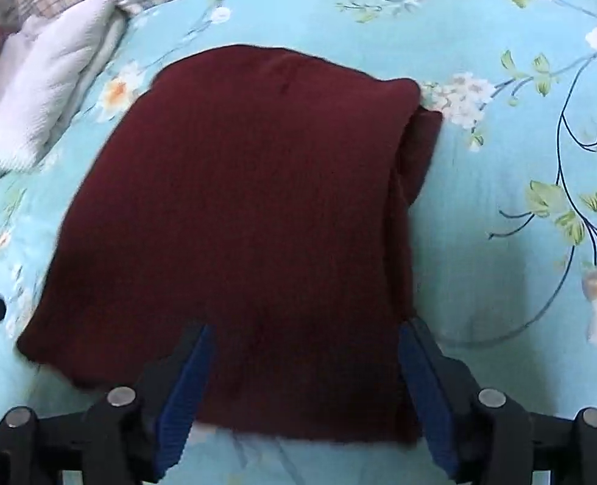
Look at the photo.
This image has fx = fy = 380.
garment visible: 1
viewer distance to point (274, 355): 152 millimeters
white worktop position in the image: Not in frame
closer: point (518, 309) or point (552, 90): Point (518, 309)
